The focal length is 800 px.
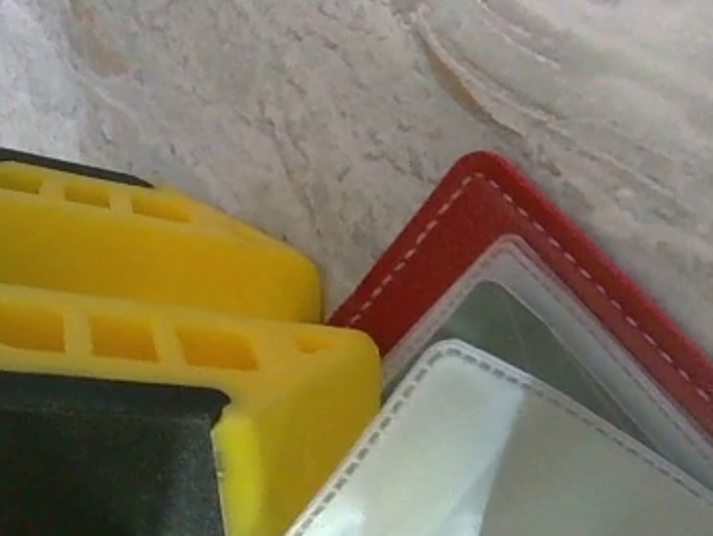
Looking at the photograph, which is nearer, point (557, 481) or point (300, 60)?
point (557, 481)

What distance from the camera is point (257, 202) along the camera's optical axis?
151 millimetres

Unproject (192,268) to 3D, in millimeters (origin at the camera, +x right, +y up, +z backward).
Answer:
(-27, 0, -131)

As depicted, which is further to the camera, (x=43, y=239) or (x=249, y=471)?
(x=43, y=239)

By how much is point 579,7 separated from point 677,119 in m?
0.021

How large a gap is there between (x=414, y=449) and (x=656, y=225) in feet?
0.143

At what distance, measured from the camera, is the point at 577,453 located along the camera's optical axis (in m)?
0.103

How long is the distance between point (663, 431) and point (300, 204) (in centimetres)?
7.1

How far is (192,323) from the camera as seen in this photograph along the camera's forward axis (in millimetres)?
101

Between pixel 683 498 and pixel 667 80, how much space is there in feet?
0.174

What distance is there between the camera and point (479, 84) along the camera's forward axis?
123mm

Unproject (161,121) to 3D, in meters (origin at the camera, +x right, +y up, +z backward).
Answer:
(-0.041, 0.031, -0.166)

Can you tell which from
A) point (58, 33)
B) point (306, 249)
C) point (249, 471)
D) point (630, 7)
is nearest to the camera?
point (249, 471)

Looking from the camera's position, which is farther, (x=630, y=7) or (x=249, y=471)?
(x=630, y=7)

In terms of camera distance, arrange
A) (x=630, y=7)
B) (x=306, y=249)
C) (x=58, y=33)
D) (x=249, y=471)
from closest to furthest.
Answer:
1. (x=249, y=471)
2. (x=630, y=7)
3. (x=306, y=249)
4. (x=58, y=33)

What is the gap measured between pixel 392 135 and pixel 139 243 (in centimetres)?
4.5

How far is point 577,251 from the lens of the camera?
0.112m

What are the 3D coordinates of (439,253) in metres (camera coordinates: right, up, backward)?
(0.012, 0.002, -0.124)

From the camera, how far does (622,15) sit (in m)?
0.110

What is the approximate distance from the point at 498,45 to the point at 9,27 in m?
0.141

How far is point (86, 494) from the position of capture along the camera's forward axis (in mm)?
81

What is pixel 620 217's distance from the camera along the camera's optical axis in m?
0.111

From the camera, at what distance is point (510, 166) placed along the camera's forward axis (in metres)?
0.119
